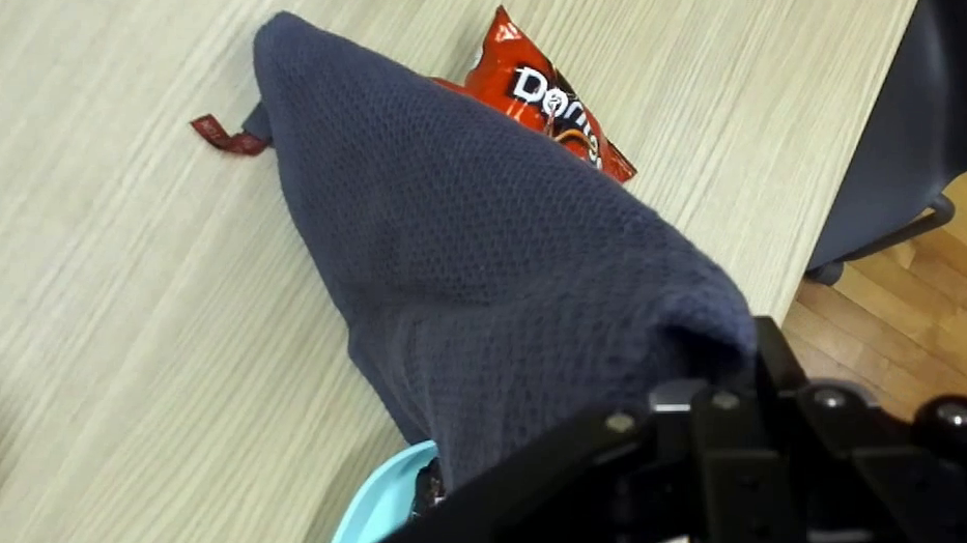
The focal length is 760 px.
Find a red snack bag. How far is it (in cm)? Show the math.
Pixel: (514, 82)
Opposite edges: (480, 53), (626, 180)
Apparent size = sqrt((626 - 480)^2 + (180 - 53)^2) = 194 px
Physical size: about 11.8 cm
Distance = focal length * physical size / apparent size = 760 * 11.8 / 194 = 46.2 cm
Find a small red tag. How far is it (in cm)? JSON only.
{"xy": [243, 144], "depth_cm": 43.0}
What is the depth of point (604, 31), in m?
0.51
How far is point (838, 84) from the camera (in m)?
0.57
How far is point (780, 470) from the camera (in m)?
0.10
